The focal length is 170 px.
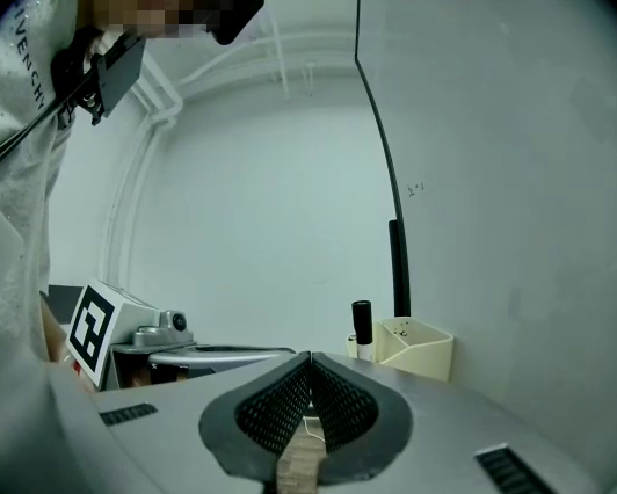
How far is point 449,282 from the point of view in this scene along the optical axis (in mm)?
158

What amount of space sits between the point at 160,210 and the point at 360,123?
8.183 ft

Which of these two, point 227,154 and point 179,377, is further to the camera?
point 227,154

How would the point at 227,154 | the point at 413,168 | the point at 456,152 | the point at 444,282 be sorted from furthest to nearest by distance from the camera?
the point at 227,154 > the point at 413,168 > the point at 444,282 > the point at 456,152

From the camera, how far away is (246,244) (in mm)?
1475

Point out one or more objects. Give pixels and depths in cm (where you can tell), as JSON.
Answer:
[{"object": "cream box", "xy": [429, 361], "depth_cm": 12.6}, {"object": "marker", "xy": [362, 321]}]

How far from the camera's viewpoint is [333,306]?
1.302 meters

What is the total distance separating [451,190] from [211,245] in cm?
170.1

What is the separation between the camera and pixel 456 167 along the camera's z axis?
0.138 meters

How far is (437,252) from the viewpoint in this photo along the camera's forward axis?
182 millimetres

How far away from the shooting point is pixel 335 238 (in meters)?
1.439

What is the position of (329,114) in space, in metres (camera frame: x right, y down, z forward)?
(0.256, -1.613, 1.865)

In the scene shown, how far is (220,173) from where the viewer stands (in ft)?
5.598

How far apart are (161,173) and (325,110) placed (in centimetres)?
219.8

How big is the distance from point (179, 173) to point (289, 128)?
140.7 centimetres

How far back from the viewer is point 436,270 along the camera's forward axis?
183 millimetres

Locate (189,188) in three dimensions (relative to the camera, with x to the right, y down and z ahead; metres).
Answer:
(-1.307, -0.666, 1.693)

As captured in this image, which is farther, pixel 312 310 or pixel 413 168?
pixel 312 310
